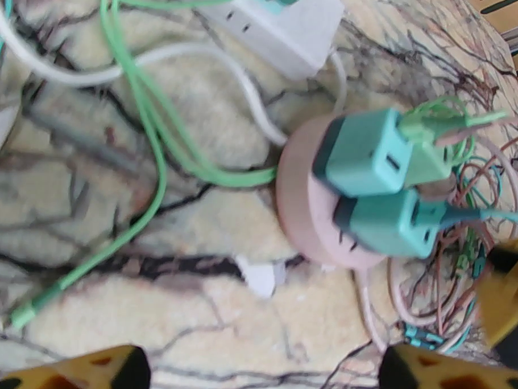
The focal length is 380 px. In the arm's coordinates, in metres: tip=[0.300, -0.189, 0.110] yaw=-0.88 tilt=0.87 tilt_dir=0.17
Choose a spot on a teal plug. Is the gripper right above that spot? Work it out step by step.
Teal plug: at (367, 160)
Where the gripper would land: (141, 313)
Offset right in the image: about 0.083 m
Offset up in the image: about 0.074 m
Image right, in the arm's axes = (cos(yaw), sin(yaw)) = (cos(-0.88), sin(-0.88)) = (0.637, -0.771)
Image up, in the arm's axes = (-sin(yaw), cos(yaw)) = (0.771, 0.637)
Move = offset right * image right + offset up * image up = 0.083 * (0.637, -0.771) + 0.074 * (0.771, 0.637) = (0.110, -0.017) m
Goal = tip + move = (0.300, -0.189) + (0.110, -0.017) = (0.410, -0.206) m
Length of the move = sqrt(0.110^2 + (-0.017)^2) = 0.111 m
Lined up (within 0.02 m)? 0.111 >= 0.02, so no
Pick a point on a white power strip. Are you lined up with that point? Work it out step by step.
White power strip: at (276, 29)
Where the gripper would land: (141, 313)
Offset right in the image: about 0.062 m
Offset up in the image: about 0.164 m
Image right, in the arm's axes = (cos(yaw), sin(yaw)) = (cos(-0.88), sin(-0.88)) = (0.637, -0.771)
Image up, in the arm's axes = (-sin(yaw), cos(yaw)) = (0.771, 0.637)
Move = offset right * image right + offset up * image up = 0.062 * (0.637, -0.771) + 0.164 * (0.771, 0.637) = (0.166, 0.057) m
Goal = tip + move = (0.300, -0.189) + (0.166, 0.057) = (0.466, -0.132) m
Length of the move = sqrt(0.166^2 + 0.057^2) = 0.176 m
Lined up (within 0.02 m)? 0.176 >= 0.02, so no
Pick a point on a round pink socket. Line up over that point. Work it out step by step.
Round pink socket: at (302, 217)
Where the gripper would land: (141, 313)
Offset right in the image: about 0.082 m
Offset up in the image: about 0.053 m
Image right, in the arm's axes = (cos(yaw), sin(yaw)) = (cos(-0.88), sin(-0.88)) = (0.637, -0.771)
Image up, in the arm's axes = (-sin(yaw), cos(yaw)) = (0.771, 0.637)
Move = offset right * image right + offset up * image up = 0.082 * (0.637, -0.771) + 0.053 * (0.771, 0.637) = (0.093, -0.029) m
Goal = tip + move = (0.300, -0.189) + (0.093, -0.029) = (0.393, -0.218) m
Length of the move = sqrt(0.093^2 + (-0.029)^2) = 0.097 m
Already lined up (within 0.02 m)? 0.097 >= 0.02, so no
